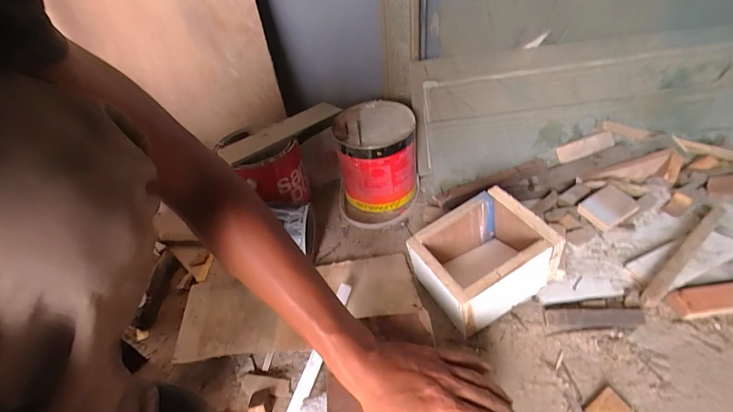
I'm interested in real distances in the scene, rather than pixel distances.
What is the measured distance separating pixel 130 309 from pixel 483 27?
85.8 centimetres

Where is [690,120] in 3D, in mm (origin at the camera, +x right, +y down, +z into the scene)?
(637, -168, 711)

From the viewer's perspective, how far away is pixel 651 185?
0.67 metres

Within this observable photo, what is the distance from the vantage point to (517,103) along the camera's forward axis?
69.6 cm

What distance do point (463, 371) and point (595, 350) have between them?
227 mm

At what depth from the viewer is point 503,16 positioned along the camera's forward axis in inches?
30.53

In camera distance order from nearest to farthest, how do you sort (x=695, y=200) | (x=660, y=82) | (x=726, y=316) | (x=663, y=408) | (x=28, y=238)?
(x=28, y=238) < (x=663, y=408) < (x=726, y=316) < (x=695, y=200) < (x=660, y=82)

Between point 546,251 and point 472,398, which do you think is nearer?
point 472,398

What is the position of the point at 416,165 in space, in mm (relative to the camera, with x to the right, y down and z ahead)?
(100, -82, 728)

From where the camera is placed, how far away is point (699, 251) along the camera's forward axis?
1.784ft

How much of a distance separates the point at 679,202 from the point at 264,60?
77.4 cm

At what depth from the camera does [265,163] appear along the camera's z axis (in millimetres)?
599

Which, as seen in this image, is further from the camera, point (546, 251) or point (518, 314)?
point (518, 314)

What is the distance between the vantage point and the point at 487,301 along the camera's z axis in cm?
44.3

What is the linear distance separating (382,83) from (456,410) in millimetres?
663

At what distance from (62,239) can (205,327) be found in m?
0.40

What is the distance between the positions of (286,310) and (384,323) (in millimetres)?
133

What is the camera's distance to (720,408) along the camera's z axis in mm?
407

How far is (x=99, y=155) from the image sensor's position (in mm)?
179

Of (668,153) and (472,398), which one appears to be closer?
(472,398)

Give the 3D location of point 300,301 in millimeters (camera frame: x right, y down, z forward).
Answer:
(-61, 88, 335)

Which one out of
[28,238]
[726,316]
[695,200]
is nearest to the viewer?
[28,238]

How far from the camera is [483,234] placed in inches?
22.06
